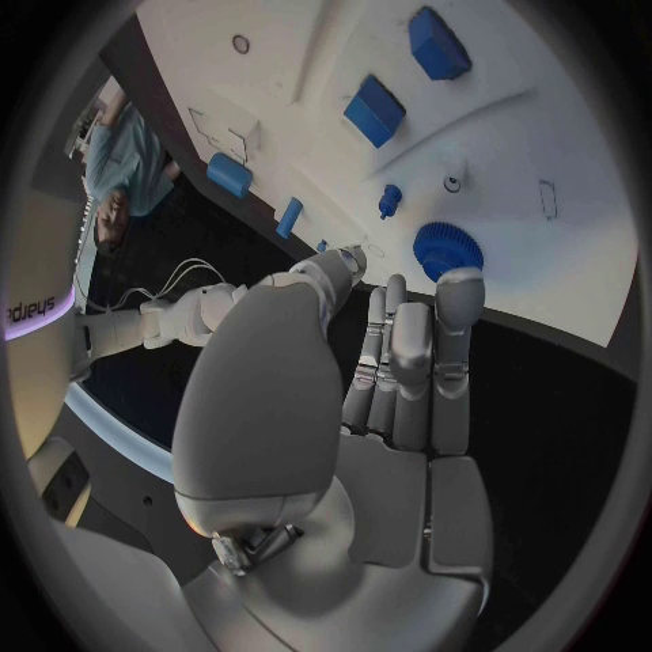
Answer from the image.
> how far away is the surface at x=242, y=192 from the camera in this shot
around 20.9 centimetres
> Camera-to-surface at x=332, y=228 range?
around 21.4 centimetres
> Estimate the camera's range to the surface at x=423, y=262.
around 15.3 centimetres
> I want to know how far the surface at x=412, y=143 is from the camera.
around 7.0 centimetres
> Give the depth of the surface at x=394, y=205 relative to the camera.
around 11.8 centimetres
